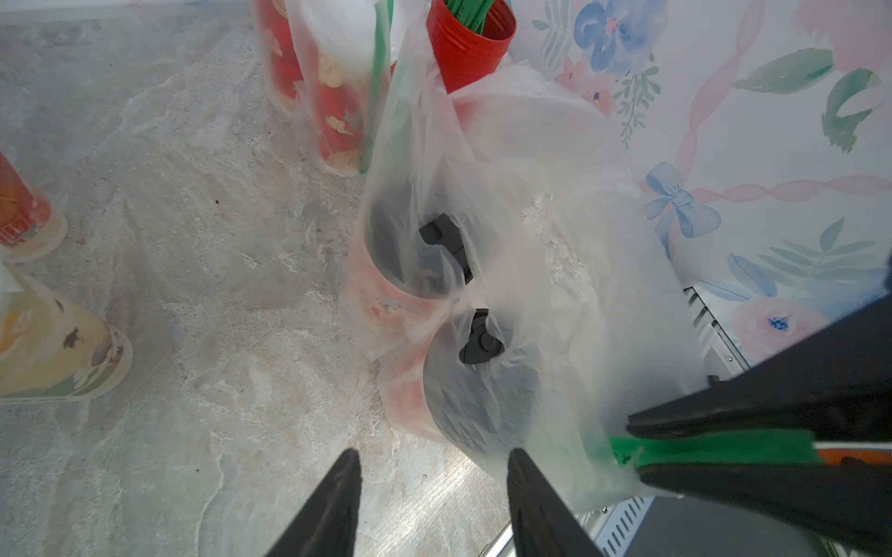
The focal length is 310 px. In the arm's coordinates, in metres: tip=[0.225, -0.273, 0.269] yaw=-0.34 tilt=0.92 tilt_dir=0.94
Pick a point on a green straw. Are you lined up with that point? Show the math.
Green straw: at (714, 446)
Going straight down, the gripper lands at: (348, 433)
Gap right in the image ≈ 0.081 m
Gap up in the image ≈ 0.003 m
Image right, in the arm's axes = (cos(yaw), sin(yaw)) = (cos(-0.34), sin(-0.34)) = (0.943, -0.333)
Image up, in the arm's axes = (-sin(yaw), cos(yaw)) = (0.333, 0.943)
Move = gap right × image right + gap up × image up = 0.081 × (0.943, -0.333) + 0.003 × (0.333, 0.943) = (0.077, -0.024) m
Goal = tip + move = (0.225, -0.273) + (0.077, -0.024) = (0.302, -0.297) m
Distance to move = √(0.077² + (-0.024)²) = 0.081 m
Lined up (within 0.02 m)? 0.081 ≥ 0.02, so no
